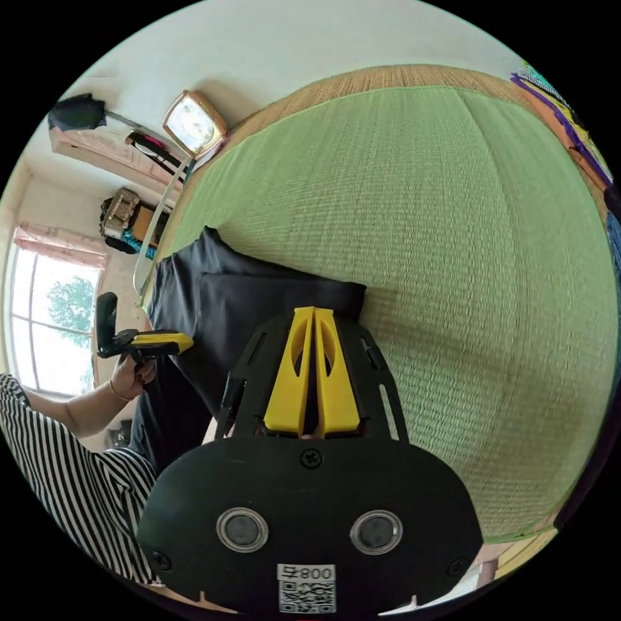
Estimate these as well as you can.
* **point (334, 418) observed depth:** 6 centimeters
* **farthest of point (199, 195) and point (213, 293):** point (199, 195)
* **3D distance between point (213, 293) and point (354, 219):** 25 centimeters
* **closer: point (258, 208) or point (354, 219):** point (354, 219)
